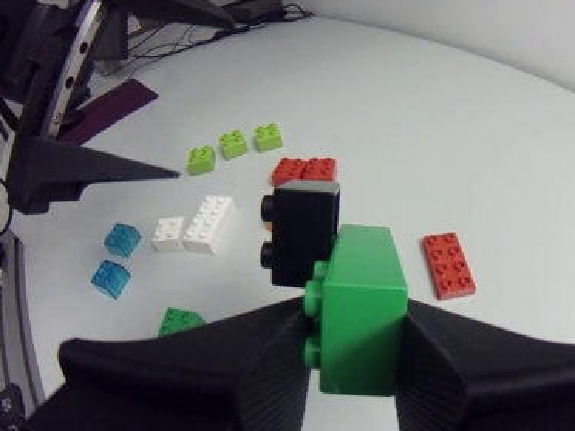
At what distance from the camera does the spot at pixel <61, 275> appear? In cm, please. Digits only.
37.0

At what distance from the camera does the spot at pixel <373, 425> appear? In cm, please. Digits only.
20.6

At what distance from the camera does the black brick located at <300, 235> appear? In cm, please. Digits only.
10.8

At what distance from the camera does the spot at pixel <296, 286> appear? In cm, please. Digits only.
11.3

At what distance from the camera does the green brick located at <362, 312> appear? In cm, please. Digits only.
7.6

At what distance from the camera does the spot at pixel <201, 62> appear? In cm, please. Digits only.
78.3

